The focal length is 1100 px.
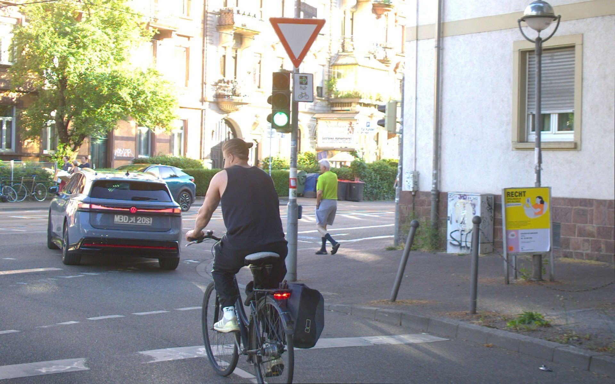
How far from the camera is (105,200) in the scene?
1656cm

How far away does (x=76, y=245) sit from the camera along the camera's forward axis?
54.8 ft

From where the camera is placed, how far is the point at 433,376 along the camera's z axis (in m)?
8.54

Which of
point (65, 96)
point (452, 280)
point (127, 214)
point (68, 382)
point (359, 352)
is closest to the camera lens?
point (68, 382)

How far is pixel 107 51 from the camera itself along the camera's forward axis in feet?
142

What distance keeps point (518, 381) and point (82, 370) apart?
3.36 m

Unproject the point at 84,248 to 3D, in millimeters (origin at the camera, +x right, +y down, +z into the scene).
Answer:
(-3301, 902, 16392)

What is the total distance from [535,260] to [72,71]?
29145mm

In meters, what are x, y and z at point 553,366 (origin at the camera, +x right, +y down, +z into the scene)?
(2.15, 1.53, 9.49)

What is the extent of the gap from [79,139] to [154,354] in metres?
36.4

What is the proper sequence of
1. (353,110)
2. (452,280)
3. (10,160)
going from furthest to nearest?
(353,110) > (10,160) > (452,280)

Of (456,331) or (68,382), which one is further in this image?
(456,331)

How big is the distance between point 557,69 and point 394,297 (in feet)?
20.0

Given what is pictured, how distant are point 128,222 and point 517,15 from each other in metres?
7.35

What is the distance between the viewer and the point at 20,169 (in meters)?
40.6

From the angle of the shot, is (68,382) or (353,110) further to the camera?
(353,110)

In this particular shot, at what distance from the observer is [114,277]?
51.9 feet

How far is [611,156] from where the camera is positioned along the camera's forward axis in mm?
16777

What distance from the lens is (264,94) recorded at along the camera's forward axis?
2412 inches

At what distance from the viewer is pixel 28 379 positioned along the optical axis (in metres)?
7.93

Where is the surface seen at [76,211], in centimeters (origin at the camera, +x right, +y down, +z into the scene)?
(-354, 36, 1699)

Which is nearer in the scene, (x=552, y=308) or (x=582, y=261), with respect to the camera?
(x=552, y=308)

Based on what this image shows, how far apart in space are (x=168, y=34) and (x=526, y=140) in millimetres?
37944
